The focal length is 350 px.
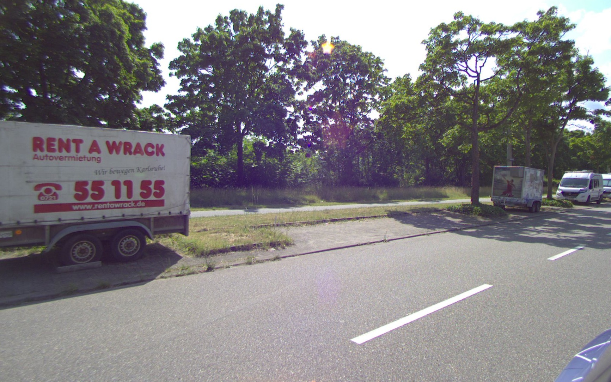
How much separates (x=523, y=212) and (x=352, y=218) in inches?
425

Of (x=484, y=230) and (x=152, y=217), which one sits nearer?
(x=152, y=217)

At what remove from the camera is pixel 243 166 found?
28.2m

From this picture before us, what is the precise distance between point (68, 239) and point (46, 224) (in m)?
0.40

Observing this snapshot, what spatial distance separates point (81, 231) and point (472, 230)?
10.9 meters

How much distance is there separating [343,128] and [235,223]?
24.5 meters

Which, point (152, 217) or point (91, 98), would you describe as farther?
point (91, 98)

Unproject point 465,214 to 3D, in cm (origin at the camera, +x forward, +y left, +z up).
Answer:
(1587, -725, -100)

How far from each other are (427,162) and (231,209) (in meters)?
35.6

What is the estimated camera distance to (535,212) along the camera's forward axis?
1793 centimetres

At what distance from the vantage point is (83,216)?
5.95m

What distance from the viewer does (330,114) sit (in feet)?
92.5

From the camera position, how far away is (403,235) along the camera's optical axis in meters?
10.1

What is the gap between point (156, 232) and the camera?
267 inches

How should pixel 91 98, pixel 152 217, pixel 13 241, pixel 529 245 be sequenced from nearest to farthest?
pixel 13 241, pixel 152 217, pixel 529 245, pixel 91 98

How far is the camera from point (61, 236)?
5.57 meters

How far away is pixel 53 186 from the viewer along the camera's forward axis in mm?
5646

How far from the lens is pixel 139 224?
6.32 meters

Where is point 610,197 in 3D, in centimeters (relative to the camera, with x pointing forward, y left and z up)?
(3274, -2851, -56)

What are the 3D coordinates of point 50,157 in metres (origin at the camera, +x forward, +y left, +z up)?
(5.60, 4.09, 0.51)

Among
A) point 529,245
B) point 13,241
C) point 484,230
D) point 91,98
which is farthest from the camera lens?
point 91,98

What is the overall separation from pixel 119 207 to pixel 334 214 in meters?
8.07

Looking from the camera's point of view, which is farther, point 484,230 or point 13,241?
point 484,230
